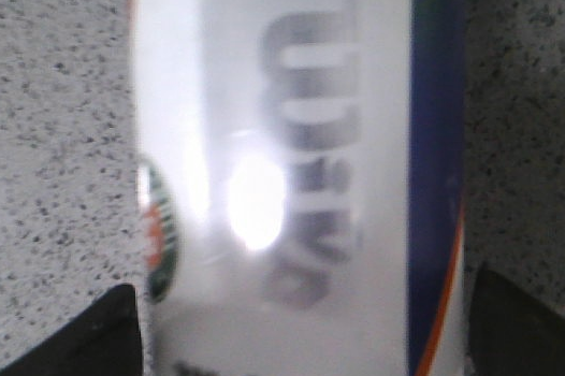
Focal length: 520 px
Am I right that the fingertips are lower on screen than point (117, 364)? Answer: no
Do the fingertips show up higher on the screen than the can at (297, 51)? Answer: no
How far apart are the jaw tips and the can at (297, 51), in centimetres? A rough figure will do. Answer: 7 cm
